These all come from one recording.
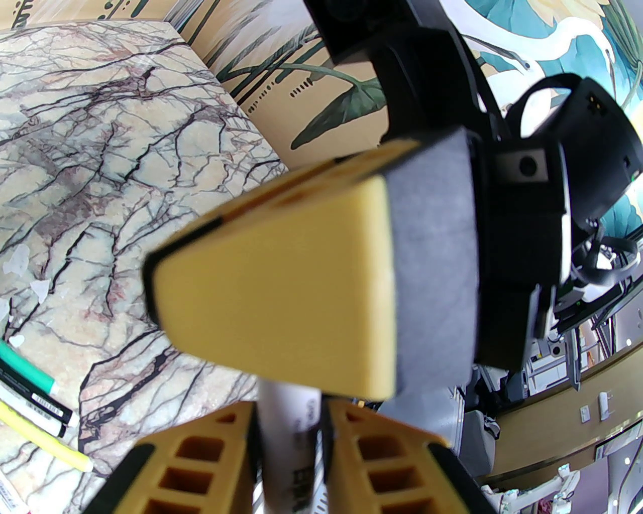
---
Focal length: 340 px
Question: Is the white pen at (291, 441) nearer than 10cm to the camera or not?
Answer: Yes

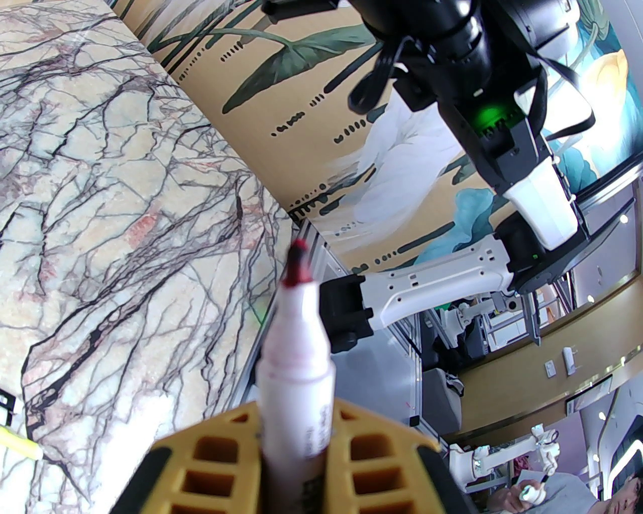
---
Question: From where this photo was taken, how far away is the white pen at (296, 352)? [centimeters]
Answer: 5.8

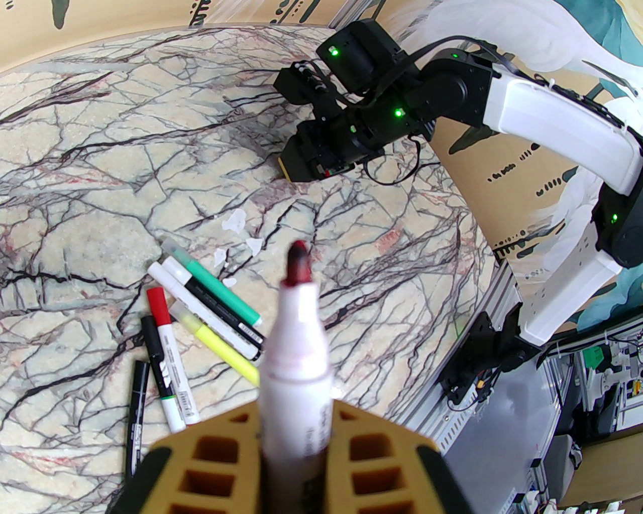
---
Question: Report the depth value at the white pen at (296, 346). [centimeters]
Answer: 5.9

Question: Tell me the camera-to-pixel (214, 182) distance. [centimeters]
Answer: 39.3

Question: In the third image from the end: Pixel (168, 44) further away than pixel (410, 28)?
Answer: Yes

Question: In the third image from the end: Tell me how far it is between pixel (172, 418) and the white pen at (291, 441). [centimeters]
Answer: 25.9

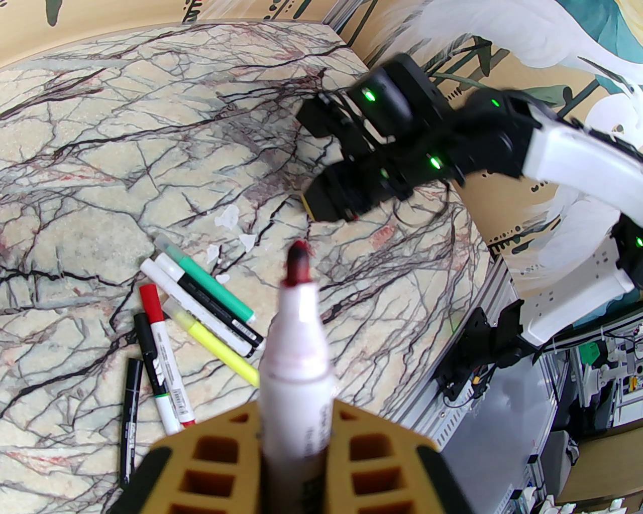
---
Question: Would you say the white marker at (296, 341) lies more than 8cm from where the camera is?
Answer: No

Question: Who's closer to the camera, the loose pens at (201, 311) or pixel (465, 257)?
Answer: loose pens at (201, 311)

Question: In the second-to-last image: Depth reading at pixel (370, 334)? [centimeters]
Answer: 41.9

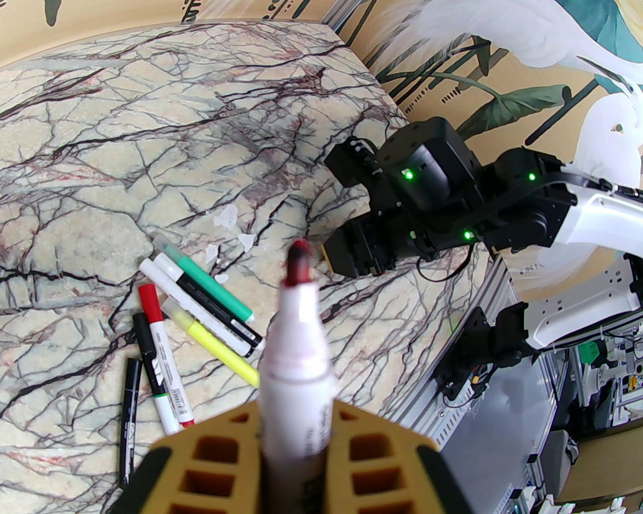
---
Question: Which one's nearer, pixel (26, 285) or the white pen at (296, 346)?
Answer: white pen at (296, 346)

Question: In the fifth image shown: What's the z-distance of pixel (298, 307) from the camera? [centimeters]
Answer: 6.0

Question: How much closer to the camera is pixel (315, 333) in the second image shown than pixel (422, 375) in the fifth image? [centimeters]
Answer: 38.1

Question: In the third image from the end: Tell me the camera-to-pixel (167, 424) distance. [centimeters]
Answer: 27.1

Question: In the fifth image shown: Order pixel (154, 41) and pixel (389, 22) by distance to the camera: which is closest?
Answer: pixel (154, 41)

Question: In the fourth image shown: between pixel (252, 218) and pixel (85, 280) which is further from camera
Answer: pixel (252, 218)

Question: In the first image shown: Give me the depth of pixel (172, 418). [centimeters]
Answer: 27.4

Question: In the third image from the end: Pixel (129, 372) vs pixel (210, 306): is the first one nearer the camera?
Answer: Yes

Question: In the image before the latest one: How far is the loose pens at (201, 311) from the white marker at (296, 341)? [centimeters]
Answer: 27.8

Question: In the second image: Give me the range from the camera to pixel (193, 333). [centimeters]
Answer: 36.8

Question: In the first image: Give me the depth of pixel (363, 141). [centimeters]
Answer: 62.8

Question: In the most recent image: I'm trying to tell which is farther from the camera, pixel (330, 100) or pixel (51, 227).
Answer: pixel (330, 100)

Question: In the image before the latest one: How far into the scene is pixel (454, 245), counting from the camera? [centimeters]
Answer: 59.1

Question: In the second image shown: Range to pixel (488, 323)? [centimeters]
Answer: 361.7

